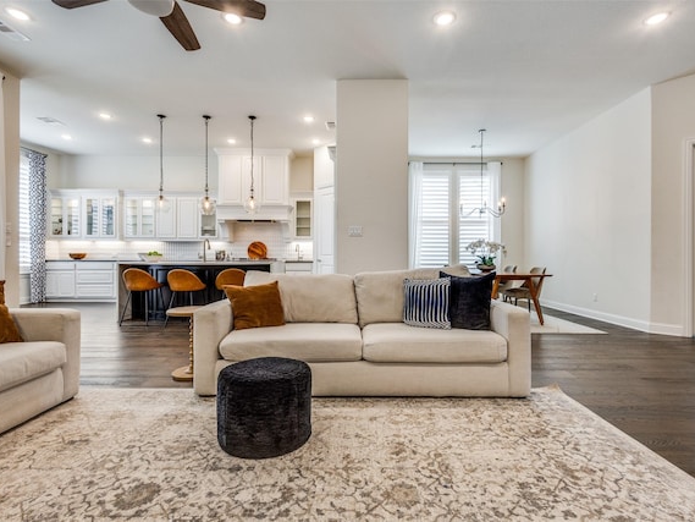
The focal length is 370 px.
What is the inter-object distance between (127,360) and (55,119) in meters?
4.77

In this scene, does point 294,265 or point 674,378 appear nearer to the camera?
point 674,378

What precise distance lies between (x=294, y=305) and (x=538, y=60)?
3645 millimetres

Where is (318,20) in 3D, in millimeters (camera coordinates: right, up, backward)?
(-256, 2136, -3273)

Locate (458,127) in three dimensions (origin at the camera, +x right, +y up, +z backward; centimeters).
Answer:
(185, 221, -609)

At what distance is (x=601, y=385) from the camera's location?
8.80ft

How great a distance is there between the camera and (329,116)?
569 cm

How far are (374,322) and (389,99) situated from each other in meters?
2.82

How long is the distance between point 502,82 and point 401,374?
388cm

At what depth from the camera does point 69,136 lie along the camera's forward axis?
6.74 metres

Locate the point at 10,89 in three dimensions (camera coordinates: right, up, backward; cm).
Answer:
(-392, 199, -436)

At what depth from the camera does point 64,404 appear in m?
2.36

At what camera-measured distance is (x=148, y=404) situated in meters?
2.37

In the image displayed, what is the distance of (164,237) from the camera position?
7.86 meters

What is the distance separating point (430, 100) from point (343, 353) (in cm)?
399

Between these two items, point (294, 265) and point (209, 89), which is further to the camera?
point (294, 265)

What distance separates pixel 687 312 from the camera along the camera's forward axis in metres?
4.26

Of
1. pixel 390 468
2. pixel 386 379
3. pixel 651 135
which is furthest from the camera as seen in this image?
pixel 651 135

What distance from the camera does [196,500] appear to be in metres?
1.42

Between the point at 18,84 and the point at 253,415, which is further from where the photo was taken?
the point at 18,84

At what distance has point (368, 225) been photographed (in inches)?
174

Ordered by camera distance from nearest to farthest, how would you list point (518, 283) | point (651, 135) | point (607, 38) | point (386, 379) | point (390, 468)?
point (390, 468) < point (386, 379) < point (607, 38) < point (651, 135) < point (518, 283)

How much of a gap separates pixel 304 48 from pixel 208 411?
3.42 m
